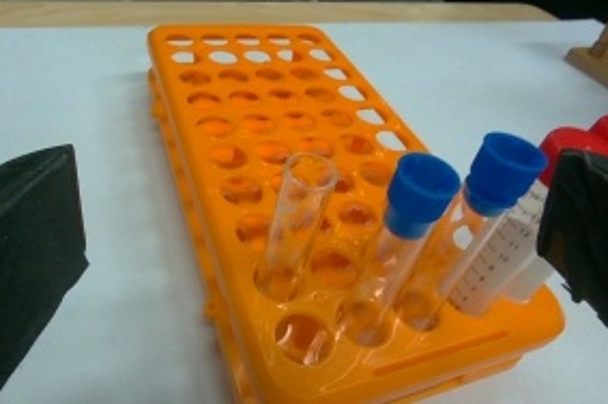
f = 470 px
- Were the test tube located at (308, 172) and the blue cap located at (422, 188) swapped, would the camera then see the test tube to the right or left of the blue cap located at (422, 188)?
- right
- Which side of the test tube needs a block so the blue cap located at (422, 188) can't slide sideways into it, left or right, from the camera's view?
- right
